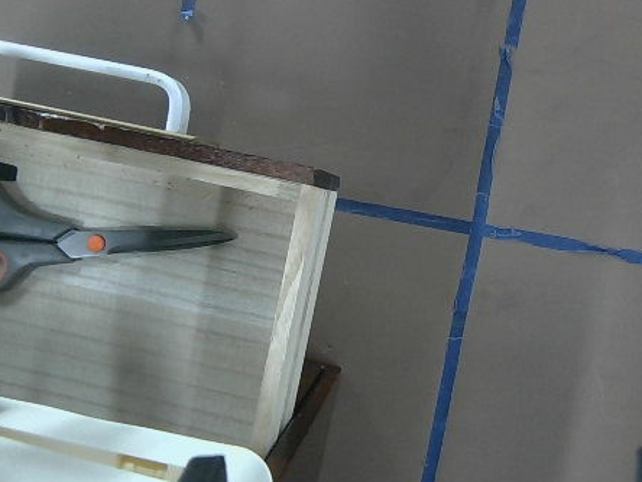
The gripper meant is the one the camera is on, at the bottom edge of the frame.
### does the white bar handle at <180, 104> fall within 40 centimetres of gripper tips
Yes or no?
yes

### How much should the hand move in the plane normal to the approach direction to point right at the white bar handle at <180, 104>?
11.9 centimetres to the left, 10.4 centimetres up

